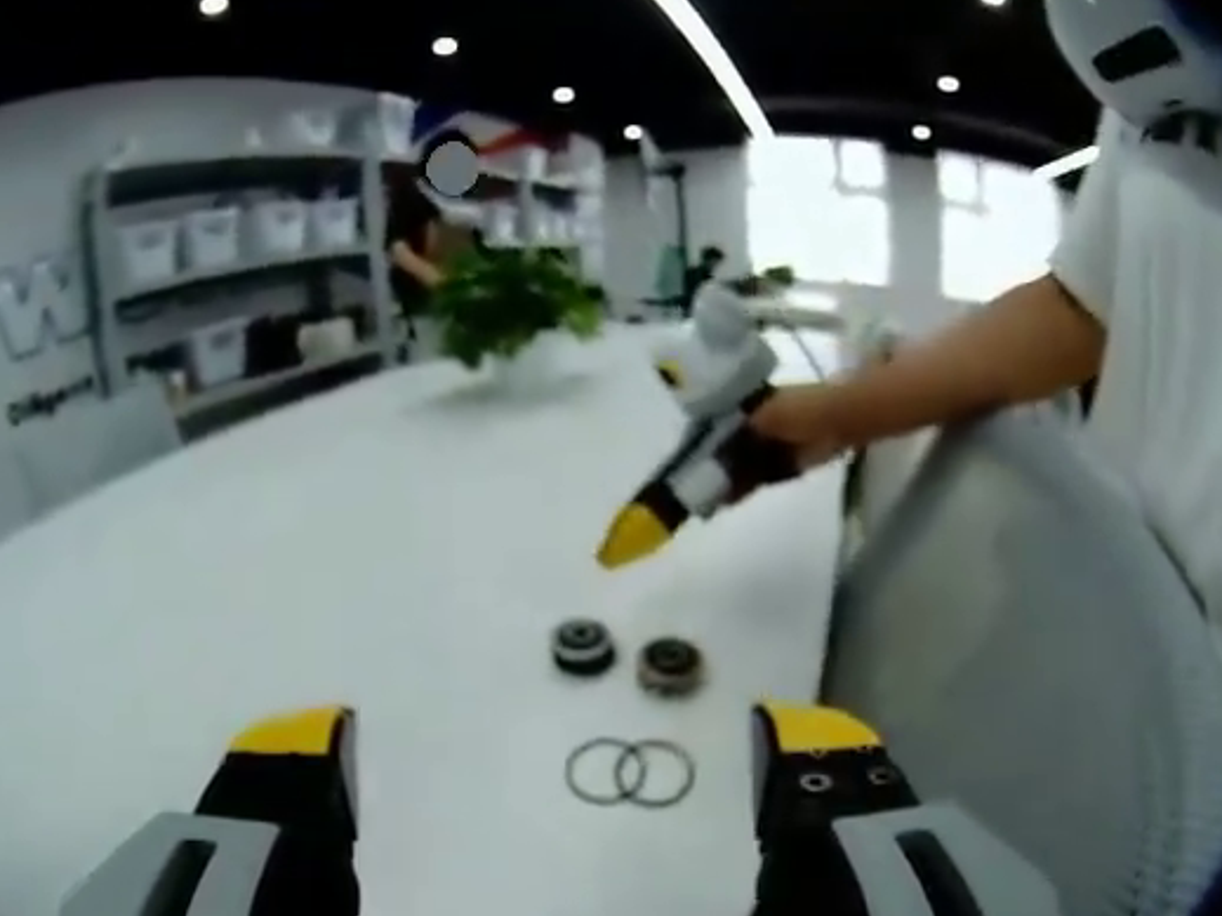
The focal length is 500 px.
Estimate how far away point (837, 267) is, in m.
3.99
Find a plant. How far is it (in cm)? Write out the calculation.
Location: (497, 300)
Opposite edges: (438, 317), (582, 280)
Apparent size = √((582 - 438)² + (317 - 280)²) = 149 px
Actual size ≈ 28.2 cm
Distance from the camera = focal length × actual size / apparent size = 500 × 28.2 / 149 = 94.6 cm
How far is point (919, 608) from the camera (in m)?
0.27
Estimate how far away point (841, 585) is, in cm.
37.5
